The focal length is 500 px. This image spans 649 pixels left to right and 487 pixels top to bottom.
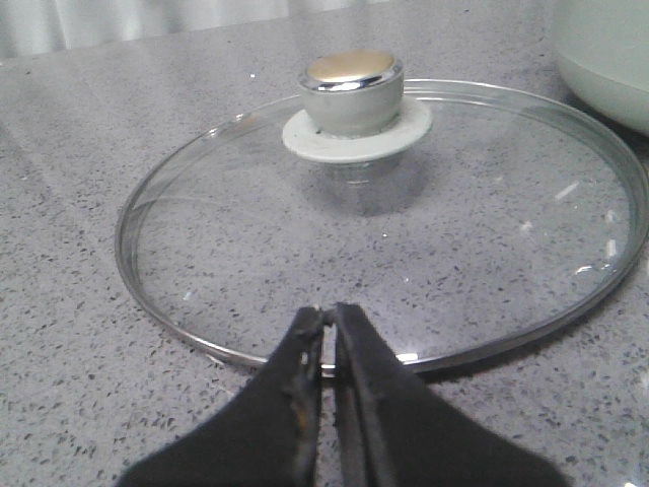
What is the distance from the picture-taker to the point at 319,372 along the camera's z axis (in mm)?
88

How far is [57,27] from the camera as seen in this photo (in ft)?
1.999

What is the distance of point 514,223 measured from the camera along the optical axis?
0.214 m

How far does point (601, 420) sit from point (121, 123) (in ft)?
1.181

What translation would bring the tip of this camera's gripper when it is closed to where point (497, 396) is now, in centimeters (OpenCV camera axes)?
(5.1, 1.8, 3.3)

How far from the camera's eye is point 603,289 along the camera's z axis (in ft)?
0.561

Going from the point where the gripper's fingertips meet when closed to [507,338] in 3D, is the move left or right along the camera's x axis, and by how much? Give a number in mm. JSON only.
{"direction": "right", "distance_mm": 59}

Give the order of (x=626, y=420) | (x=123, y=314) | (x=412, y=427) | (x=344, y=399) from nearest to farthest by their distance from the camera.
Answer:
(x=412, y=427)
(x=344, y=399)
(x=626, y=420)
(x=123, y=314)

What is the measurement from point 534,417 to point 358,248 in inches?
3.79

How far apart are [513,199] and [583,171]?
0.133 ft

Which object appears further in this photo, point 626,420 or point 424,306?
point 424,306

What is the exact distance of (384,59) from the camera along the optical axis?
241 millimetres

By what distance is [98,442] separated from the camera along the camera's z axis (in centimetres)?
15.5

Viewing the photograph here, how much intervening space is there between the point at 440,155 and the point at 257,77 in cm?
21.9

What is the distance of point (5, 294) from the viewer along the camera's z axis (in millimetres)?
224

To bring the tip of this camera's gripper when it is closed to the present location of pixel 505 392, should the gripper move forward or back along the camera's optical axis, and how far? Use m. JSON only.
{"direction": "forward", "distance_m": 0.034}

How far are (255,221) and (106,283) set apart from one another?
71 mm

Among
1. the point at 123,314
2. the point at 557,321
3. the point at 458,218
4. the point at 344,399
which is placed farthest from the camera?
the point at 458,218

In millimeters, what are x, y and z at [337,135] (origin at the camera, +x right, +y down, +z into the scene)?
(6, -43, 242)

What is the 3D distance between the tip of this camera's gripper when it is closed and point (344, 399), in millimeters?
23

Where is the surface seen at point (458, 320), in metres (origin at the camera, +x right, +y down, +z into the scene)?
(0.047, 0.034, 0.174)

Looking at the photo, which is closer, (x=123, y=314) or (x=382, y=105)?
(x=123, y=314)

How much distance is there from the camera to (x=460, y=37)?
44.6 cm

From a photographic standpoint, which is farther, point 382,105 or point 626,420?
point 382,105

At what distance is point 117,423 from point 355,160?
140 millimetres

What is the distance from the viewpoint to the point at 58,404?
16.9 cm

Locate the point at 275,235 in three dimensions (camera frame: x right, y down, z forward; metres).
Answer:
(-0.023, 0.006, 0.232)
